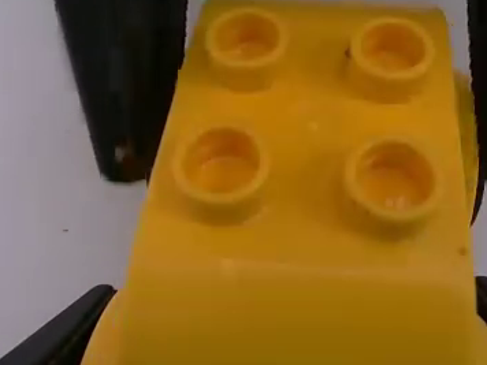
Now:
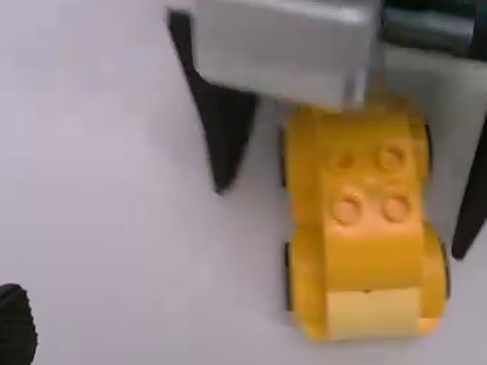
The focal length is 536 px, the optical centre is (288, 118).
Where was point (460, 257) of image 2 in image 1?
moved
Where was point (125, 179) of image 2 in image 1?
out of view
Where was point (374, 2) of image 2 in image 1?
moved
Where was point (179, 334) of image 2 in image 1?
out of view
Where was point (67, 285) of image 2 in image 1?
out of view
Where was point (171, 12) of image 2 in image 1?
moved
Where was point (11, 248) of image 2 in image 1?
out of view
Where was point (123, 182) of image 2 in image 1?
out of view
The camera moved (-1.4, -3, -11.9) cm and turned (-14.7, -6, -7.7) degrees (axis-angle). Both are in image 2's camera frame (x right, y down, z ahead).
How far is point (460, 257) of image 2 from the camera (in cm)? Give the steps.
Match in image 1: it moved, so can't triangulate
Depth: about 19.8 cm
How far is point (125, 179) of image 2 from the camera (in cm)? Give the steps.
Match in image 1: out of view, so can't triangulate
Depth: about 23.5 cm
